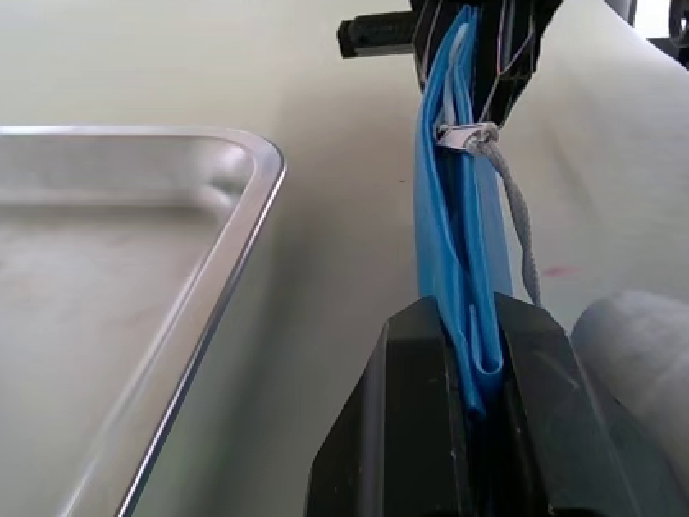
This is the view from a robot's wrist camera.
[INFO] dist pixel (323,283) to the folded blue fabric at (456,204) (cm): 13
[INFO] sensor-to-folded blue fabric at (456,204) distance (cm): 10
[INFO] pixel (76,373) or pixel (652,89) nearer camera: pixel (76,373)
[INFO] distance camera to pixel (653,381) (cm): 8
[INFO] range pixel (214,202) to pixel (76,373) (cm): 10
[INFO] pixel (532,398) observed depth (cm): 6
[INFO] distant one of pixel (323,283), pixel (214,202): pixel (214,202)
